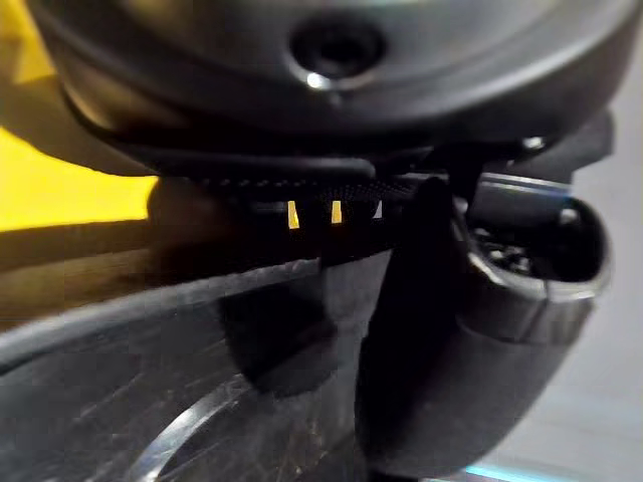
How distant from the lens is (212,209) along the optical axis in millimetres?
89

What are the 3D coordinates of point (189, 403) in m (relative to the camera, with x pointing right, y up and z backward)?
(-0.035, -0.035, -0.072)

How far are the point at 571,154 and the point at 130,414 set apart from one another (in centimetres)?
10.0

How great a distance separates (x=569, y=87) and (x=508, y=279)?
0.028 m

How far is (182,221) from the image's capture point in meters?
0.082

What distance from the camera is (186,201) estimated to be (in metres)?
0.084

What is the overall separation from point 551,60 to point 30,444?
4.02 inches

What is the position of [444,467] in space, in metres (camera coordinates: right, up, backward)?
(0.028, -0.053, -0.077)

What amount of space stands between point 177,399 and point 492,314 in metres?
0.070

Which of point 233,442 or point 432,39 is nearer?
point 432,39

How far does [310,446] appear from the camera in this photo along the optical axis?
0.336ft

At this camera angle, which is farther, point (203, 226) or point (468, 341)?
point (203, 226)

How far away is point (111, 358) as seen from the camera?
0.058 meters

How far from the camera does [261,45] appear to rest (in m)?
0.039

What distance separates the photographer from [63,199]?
66mm

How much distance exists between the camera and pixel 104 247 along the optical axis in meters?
0.072

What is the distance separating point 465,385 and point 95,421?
0.074 m

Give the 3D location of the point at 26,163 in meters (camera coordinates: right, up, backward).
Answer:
(-0.063, 0.020, -0.061)

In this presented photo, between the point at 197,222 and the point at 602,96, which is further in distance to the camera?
the point at 197,222

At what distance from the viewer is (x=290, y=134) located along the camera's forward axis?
0.047 m

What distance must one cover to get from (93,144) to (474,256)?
84 millimetres
